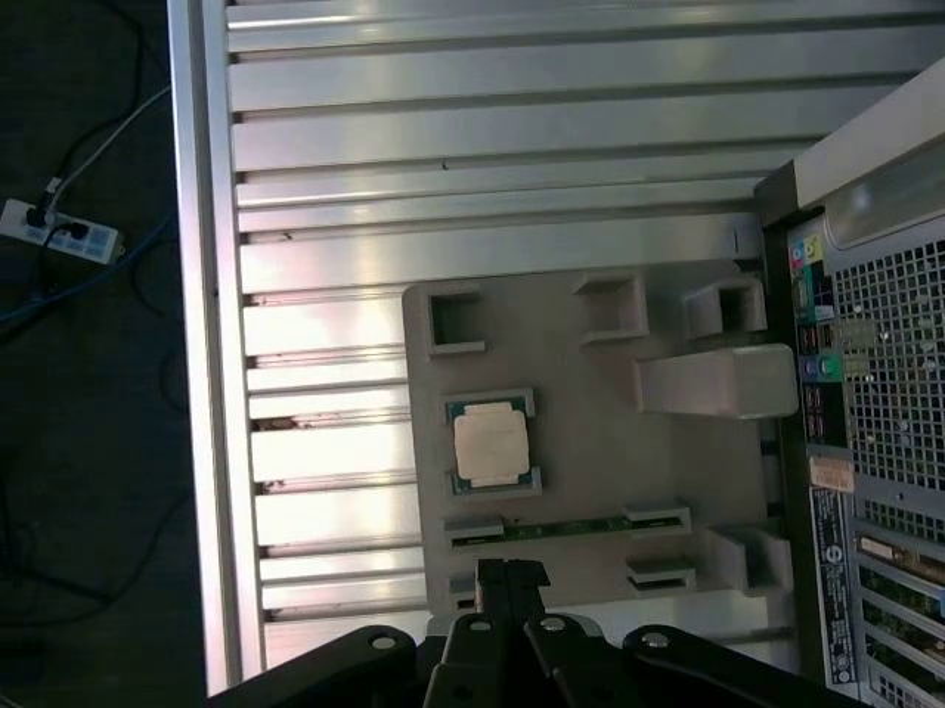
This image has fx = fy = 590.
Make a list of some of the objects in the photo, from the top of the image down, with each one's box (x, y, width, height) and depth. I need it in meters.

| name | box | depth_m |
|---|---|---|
| white power strip | [0, 199, 124, 65] | 1.171 |
| gray plastic tray | [403, 261, 363, 351] | 0.366 |
| green RAM module | [452, 516, 230, 31] | 0.357 |

